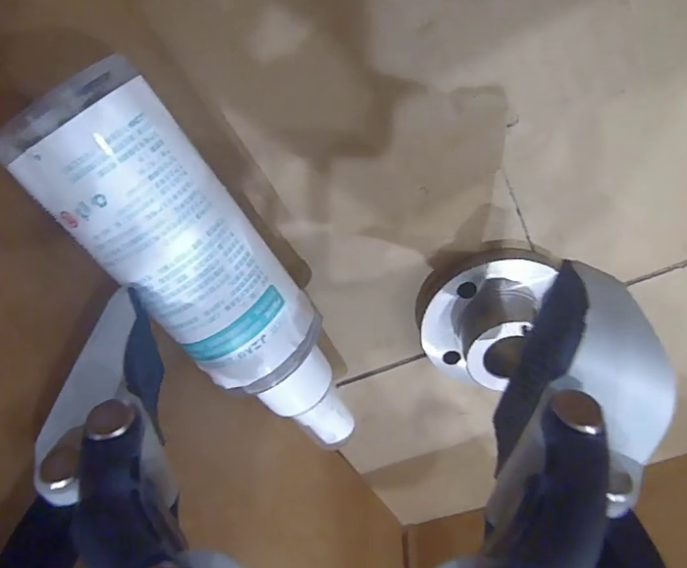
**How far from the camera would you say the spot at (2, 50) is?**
0.126 metres

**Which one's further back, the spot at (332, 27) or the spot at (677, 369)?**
the spot at (677, 369)

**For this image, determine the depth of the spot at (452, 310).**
0.163 metres

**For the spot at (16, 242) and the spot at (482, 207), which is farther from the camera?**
the spot at (482, 207)

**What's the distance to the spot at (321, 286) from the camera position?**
0.170 metres

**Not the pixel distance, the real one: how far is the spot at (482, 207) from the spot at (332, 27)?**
0.070 metres

